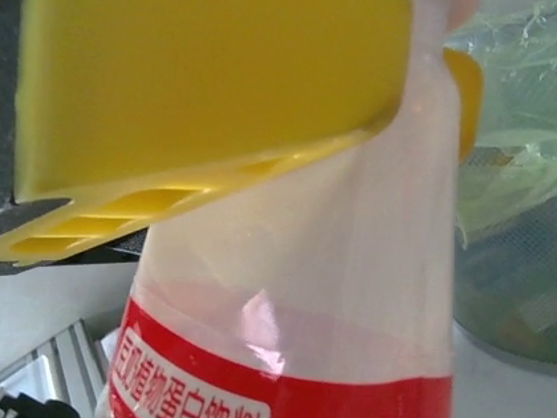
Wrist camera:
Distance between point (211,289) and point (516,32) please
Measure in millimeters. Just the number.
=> 215
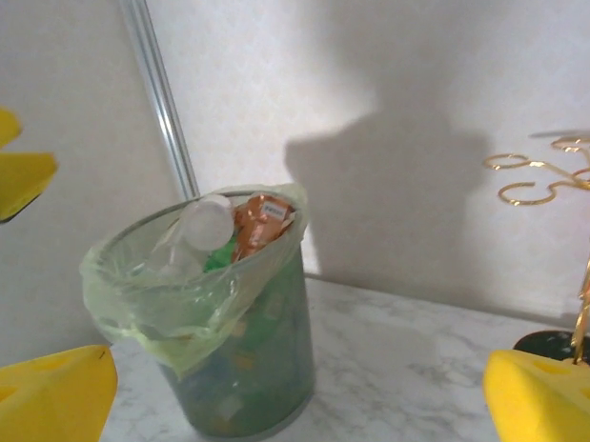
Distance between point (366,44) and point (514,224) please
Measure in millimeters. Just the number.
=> 371
